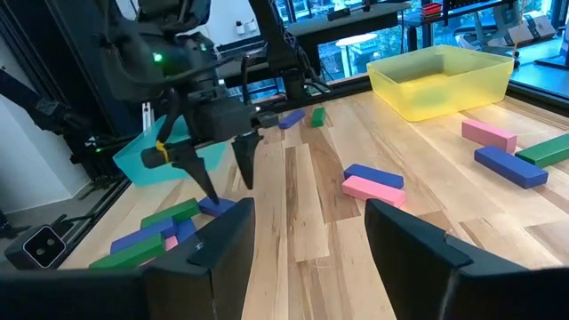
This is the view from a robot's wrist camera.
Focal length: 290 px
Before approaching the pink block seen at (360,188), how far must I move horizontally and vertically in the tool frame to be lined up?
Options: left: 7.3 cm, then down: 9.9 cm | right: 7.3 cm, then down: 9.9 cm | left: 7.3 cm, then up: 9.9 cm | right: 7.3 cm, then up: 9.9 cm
right: 7.3 cm, then down: 9.9 cm
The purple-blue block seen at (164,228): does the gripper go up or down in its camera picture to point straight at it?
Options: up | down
down
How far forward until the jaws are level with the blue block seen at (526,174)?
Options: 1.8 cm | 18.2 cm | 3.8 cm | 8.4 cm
18.2 cm
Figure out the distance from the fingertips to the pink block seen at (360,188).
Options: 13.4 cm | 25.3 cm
25.3 cm
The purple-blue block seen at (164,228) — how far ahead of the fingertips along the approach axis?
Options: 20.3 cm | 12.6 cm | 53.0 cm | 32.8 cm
20.3 cm
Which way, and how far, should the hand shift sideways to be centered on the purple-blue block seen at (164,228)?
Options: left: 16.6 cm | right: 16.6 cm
left: 16.6 cm
